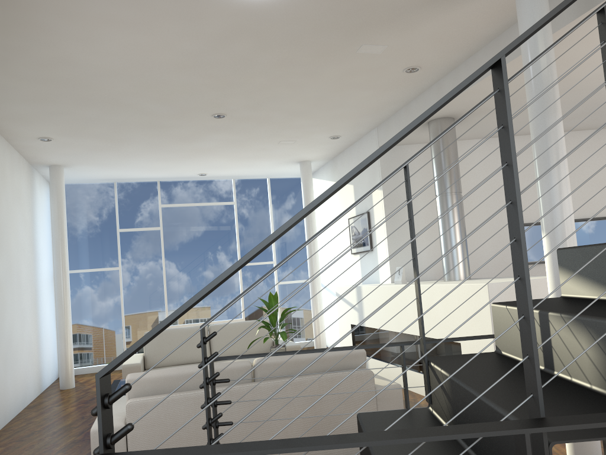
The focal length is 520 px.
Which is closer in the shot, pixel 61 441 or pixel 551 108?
pixel 551 108

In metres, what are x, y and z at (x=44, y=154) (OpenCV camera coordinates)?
(-2.59, -0.87, 5.24)

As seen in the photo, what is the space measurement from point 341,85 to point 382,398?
7.70 ft

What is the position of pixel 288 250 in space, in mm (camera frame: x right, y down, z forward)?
(-205, 128, 7434)

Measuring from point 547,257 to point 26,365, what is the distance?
15.1 feet

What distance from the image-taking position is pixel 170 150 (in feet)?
18.0

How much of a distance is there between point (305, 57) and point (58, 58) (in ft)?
5.01

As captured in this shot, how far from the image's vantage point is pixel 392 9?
2909 mm

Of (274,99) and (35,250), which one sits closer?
(274,99)

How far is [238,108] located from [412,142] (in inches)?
71.1

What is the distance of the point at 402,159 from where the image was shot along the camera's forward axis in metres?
5.22

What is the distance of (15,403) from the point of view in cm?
446

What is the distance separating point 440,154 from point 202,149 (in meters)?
2.51

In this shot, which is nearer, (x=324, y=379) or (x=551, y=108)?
(x=551, y=108)

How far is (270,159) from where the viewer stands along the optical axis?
20.5 ft

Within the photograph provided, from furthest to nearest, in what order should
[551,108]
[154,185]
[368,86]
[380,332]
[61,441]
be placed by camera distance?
[154,185]
[380,332]
[368,86]
[61,441]
[551,108]

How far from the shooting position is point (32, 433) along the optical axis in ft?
12.6

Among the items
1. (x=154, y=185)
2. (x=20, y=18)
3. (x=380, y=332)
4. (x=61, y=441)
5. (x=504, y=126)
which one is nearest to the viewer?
(x=504, y=126)

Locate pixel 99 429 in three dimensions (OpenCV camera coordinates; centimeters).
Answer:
(-34, 31, 87)

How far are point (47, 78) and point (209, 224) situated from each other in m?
3.83

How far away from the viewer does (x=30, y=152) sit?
5.14 m

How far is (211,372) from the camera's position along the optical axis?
1.85m

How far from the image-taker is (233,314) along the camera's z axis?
7.14 meters
